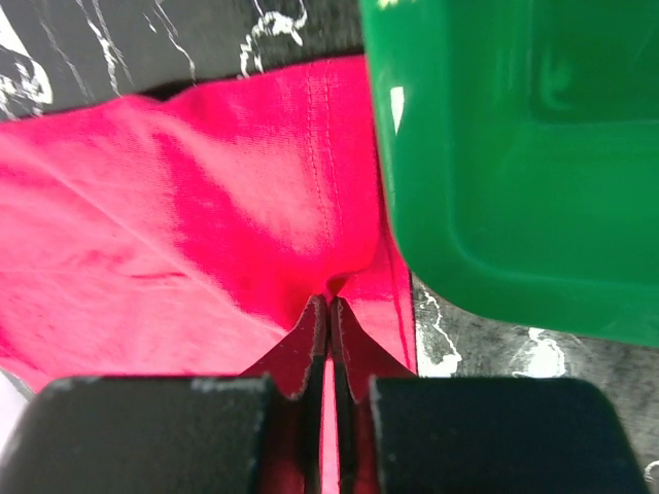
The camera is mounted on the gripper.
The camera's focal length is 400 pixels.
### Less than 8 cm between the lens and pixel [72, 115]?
Nope.

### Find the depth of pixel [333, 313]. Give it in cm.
That's 12.3 cm.

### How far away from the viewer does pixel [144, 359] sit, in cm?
The depth is 32.5 cm.

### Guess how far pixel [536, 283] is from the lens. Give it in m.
The camera is 0.065 m from pixel [536, 283].

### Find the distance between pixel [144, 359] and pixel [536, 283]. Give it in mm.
Just about 330 mm.

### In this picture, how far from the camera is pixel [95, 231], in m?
Depth: 0.225 m.

